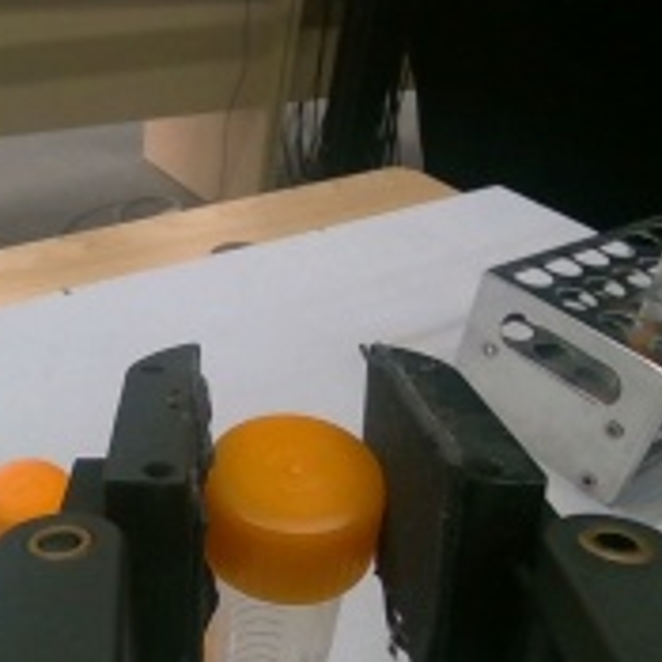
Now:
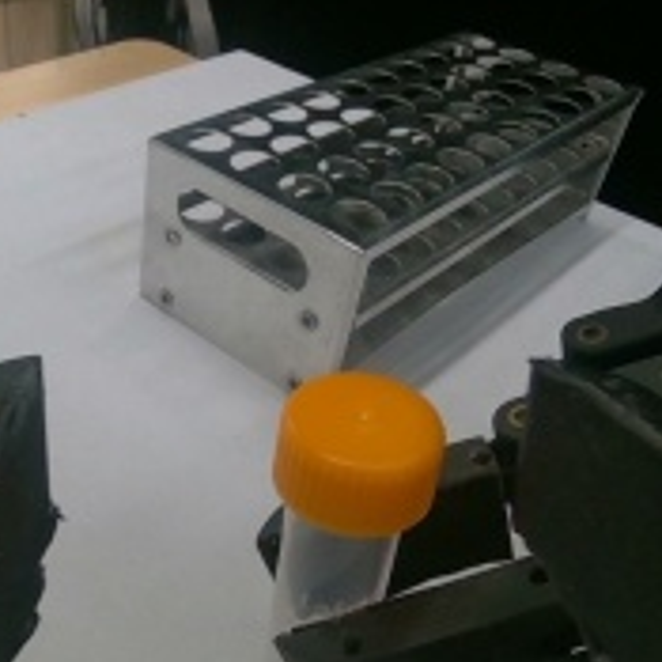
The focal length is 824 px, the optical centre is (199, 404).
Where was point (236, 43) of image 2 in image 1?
[442, 162]
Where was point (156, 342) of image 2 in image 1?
hidden
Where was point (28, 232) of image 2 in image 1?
[344, 330]
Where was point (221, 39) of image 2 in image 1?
[427, 157]
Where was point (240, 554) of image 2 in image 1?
hidden
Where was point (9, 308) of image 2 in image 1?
[339, 390]
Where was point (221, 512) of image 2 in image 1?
hidden
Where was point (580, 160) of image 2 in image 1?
out of view
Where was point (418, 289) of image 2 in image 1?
out of view
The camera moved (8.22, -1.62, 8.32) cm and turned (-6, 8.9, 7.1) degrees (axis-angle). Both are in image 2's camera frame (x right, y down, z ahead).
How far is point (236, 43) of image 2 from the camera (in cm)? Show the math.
Match in image 1: (442, 162)
Lens distortion: small
Without the rotation = (442, 162) rotated by (6, -8.9, -7.1) degrees = (278, 53)
Parallax in x = 278 - 236 = 42 px
Pixels from centre = 278 - 199 = 79 px
Depth = (focal length × move right - pixels from centre × move ahead) / parallax = (824 × 8.22 - 79 × 8.32) / 42 = (6773.28 - 657.28) / 42 = 6116 / 42 = 145.6 cm
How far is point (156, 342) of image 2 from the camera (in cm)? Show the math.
Match in image 1: hidden, so can't triangulate
Estimated depth ≈ 34.0 cm
